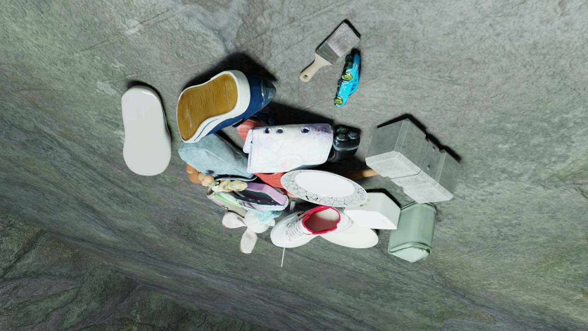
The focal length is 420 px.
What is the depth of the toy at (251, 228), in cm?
119.0
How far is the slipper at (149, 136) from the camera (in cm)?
99.4
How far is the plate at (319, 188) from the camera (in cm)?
91.3
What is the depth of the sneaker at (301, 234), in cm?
107.3
